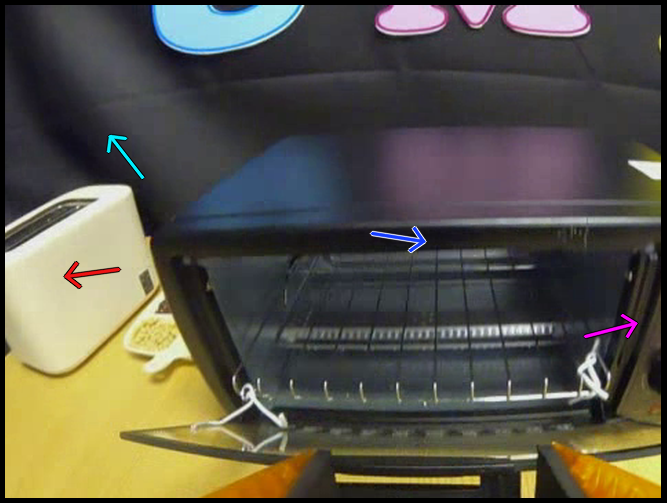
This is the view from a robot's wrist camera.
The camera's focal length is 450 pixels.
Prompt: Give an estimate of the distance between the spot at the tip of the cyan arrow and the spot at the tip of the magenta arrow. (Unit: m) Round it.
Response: 0.86

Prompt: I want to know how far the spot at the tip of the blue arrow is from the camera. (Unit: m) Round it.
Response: 0.20

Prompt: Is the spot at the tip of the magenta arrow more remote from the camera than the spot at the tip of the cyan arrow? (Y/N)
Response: N

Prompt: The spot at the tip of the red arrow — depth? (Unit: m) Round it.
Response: 0.42

